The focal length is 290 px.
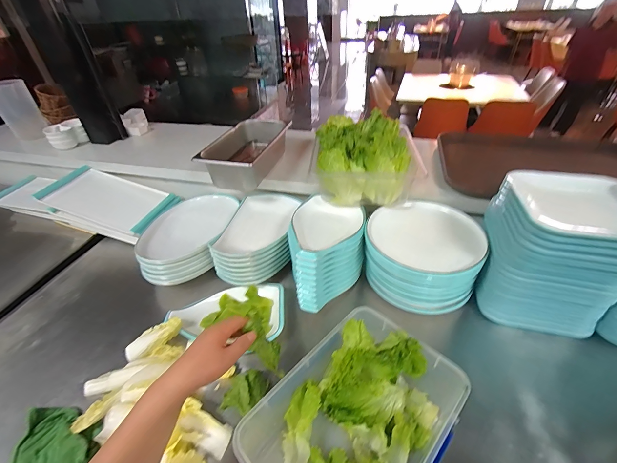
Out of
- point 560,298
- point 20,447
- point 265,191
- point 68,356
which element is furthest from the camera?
point 265,191

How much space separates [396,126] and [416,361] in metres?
0.654

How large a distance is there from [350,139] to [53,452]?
2.786 ft

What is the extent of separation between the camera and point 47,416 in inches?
20.61

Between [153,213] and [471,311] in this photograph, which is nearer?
[471,311]

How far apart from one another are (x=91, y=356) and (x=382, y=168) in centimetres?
79.9

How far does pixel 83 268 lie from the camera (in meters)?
0.847

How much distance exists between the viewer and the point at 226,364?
1.244 ft

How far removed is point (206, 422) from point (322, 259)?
35.3cm

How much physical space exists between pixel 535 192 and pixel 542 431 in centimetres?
43.2

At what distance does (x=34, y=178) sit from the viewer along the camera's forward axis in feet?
3.662

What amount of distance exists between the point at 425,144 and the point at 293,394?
0.967 metres

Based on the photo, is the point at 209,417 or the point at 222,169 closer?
the point at 209,417

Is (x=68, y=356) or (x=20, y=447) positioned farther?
(x=68, y=356)

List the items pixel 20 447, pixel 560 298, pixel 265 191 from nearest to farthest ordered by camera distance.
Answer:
pixel 20 447 < pixel 560 298 < pixel 265 191

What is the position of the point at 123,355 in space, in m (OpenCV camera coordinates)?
(-0.392, 0.262, 0.619)

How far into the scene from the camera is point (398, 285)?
691mm

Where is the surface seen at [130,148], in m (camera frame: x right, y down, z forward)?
(-0.741, -0.345, 1.220)

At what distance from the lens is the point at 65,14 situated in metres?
0.987

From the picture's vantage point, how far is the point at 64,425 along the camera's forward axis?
20.32 inches

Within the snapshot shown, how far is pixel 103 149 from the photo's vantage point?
1.182m

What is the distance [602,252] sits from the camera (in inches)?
19.45

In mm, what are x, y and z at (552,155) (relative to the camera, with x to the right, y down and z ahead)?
(862, -268, 1035)
